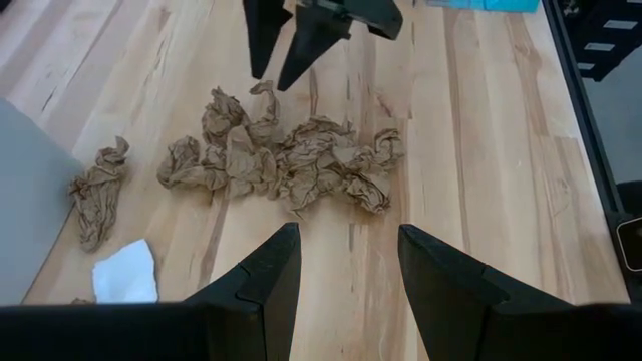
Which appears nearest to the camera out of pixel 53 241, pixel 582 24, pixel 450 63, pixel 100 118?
pixel 53 241

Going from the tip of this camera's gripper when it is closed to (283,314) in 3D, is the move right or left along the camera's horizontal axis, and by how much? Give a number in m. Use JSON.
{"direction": "left", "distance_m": 0.020}

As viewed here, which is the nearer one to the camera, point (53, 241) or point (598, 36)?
point (53, 241)

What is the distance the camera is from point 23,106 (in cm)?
35.5

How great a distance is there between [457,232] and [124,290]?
0.295 metres

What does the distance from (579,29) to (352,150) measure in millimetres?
539

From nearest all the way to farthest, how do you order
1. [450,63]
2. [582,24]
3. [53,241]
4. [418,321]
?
1. [418,321]
2. [53,241]
3. [450,63]
4. [582,24]

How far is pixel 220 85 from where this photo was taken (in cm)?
37.2

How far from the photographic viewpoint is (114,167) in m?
0.305

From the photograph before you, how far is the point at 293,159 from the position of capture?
0.310m

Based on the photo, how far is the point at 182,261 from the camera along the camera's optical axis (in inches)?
11.19

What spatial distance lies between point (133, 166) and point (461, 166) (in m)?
0.332

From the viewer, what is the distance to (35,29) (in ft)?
1.338

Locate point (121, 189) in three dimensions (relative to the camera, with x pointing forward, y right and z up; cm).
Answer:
(31.3, -19.6, -0.5)

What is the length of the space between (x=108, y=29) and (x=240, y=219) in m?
0.321

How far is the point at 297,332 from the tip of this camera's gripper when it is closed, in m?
0.185

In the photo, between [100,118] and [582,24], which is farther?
[582,24]

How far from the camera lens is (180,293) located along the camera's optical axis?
0.894ft

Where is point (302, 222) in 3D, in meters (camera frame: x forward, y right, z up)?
(0.302, -0.020, -0.035)

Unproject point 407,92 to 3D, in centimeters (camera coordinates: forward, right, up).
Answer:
(37.3, 9.7, 10.5)

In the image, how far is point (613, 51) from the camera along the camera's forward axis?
0.573m

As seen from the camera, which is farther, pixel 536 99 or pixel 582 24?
pixel 582 24

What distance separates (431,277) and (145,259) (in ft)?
0.892

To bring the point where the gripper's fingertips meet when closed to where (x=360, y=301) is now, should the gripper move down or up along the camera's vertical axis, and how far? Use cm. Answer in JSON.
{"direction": "down", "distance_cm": 7.9}

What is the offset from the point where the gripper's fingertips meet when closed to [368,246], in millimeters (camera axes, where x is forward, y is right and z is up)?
(184, 31, -37)

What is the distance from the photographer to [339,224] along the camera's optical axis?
302 mm

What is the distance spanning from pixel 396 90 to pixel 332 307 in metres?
0.247
